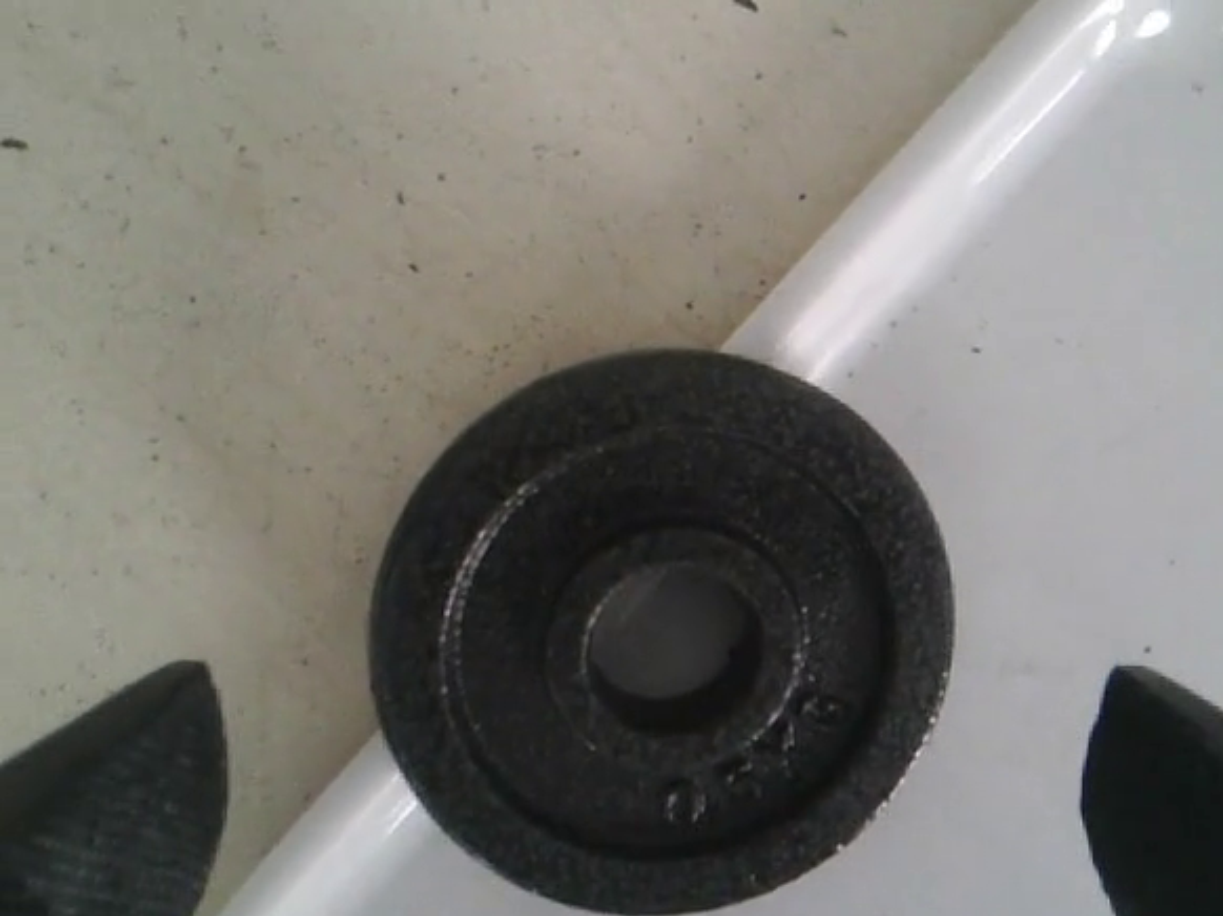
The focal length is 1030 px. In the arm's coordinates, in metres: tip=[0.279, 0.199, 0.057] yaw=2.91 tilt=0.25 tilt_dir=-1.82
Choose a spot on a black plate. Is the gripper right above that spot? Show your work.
Black plate: at (662, 633)
Going straight down, the gripper lands at: (657, 618)
Offset right in the image ≈ 0.002 m
Offset up in the image ≈ -0.003 m
Image right, in the arm's axes = (cos(yaw), sin(yaw)) = (cos(2.91), sin(2.91)) = (-0.973, 0.230)
Image up, in the arm's axes = (-sin(yaw), cos(yaw)) = (-0.230, -0.973)
Move = offset right * image right + offset up * image up = 0.002 * (-0.973, 0.230) + (-0.003) * (-0.230, -0.973) = (-0.001, 0.003) m
Goal = tip + move = (0.279, 0.199) + (-0.001, 0.003) = (0.278, 0.202) m
Length of the move = sqrt((-0.001)^2 + 0.003^2) = 0.003 m
Lined up (within 0.02 m)? 0.003 < 0.02, so yes
